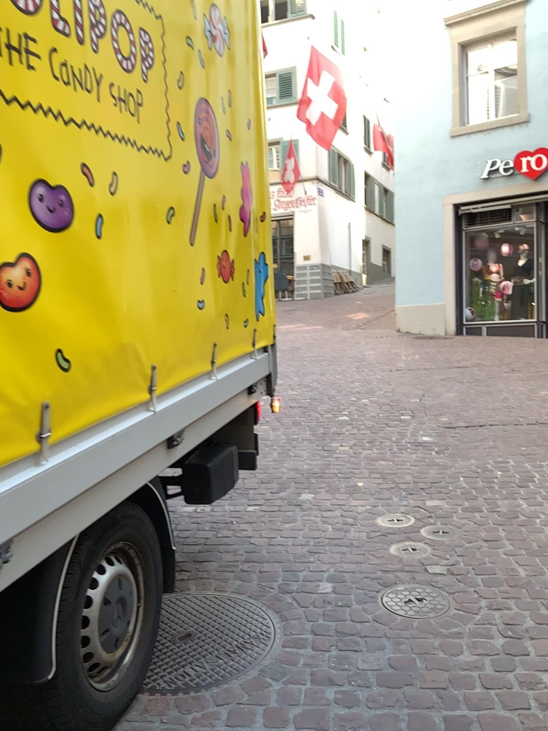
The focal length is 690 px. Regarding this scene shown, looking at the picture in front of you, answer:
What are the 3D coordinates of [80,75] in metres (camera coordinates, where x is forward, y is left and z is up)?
(1.71, 0.48, 0.72)

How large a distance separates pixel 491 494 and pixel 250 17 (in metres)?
2.84

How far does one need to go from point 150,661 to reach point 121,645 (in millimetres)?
282

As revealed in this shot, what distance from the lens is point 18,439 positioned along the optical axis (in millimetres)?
1497

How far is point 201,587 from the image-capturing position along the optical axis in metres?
3.00

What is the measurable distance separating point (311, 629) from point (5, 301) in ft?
5.80

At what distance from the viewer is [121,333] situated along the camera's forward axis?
6.37 ft

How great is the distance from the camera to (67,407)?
1.68 metres

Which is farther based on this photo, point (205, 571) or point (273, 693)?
point (205, 571)

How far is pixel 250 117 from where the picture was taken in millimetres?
3018

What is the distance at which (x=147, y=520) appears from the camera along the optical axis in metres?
2.36

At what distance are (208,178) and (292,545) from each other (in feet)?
5.95

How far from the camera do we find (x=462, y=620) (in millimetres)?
2605

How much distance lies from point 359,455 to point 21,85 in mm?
3818

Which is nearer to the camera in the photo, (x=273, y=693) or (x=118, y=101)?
(x=118, y=101)

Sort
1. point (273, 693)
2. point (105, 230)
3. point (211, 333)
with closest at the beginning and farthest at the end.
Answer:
point (105, 230), point (273, 693), point (211, 333)

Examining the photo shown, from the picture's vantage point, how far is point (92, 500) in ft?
6.04

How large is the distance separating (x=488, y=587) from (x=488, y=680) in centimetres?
67

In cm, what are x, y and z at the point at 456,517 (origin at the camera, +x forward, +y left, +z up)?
(369, -98, -81)

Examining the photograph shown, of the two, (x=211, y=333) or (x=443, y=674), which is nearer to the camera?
(x=443, y=674)

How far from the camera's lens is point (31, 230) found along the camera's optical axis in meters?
1.51

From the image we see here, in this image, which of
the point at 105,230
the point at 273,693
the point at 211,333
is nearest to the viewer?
the point at 105,230

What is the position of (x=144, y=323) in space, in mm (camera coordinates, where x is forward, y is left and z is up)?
(2091, 393, 126)
